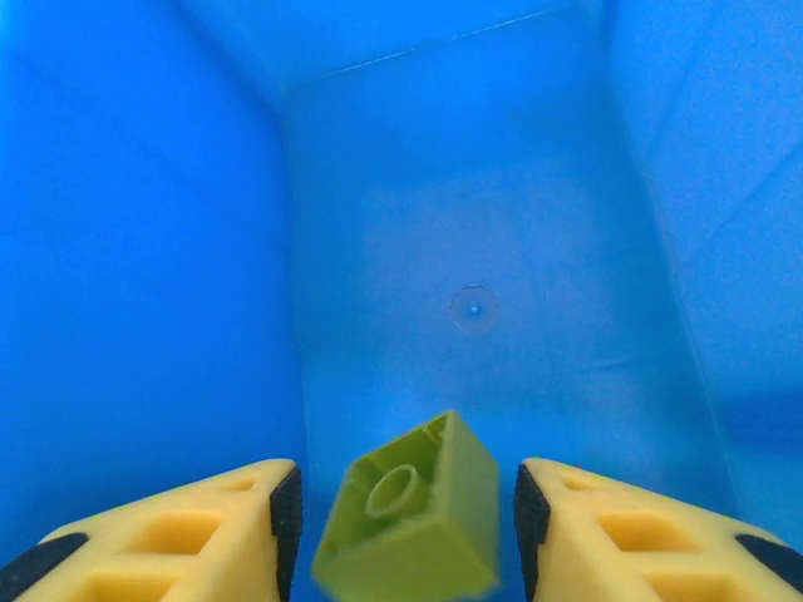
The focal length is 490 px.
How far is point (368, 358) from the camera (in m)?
0.168
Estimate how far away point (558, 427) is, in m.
0.148
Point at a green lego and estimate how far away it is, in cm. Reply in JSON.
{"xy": [410, 529], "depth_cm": 9.0}
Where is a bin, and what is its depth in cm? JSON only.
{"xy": [303, 228], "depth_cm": 18.6}
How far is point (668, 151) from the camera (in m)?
0.140
